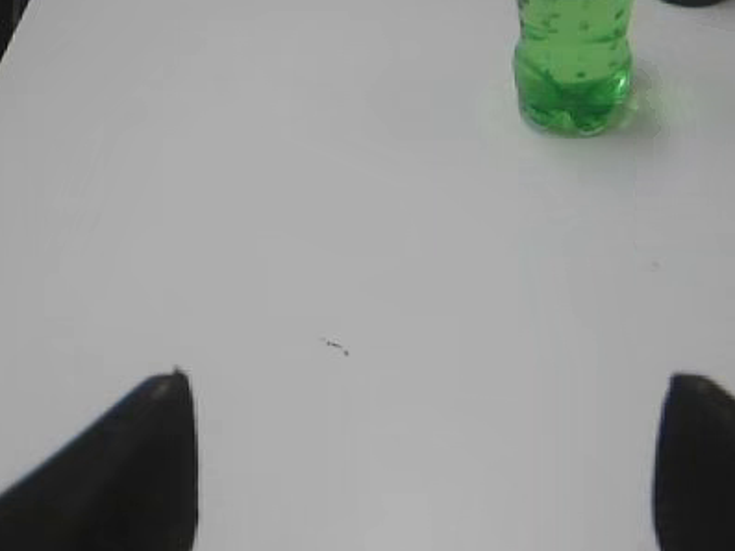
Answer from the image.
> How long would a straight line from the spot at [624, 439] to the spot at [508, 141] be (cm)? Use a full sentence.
The actual distance between the spot at [624, 439] and the spot at [508, 141] is close to 17.5 cm.
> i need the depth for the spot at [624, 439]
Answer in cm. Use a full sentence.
Seen from the camera, the spot at [624, 439] lies at a depth of 37.2 cm.
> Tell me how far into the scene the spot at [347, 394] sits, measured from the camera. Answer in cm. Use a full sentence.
The spot at [347, 394] is at a depth of 39.8 cm.
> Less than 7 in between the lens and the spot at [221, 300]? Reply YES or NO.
NO
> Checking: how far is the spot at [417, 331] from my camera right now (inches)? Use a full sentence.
From where the picture was taken, the spot at [417, 331] is about 16.3 in away.
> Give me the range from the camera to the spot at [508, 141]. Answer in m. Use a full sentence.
The spot at [508, 141] appears at a camera distance of 0.477 m.
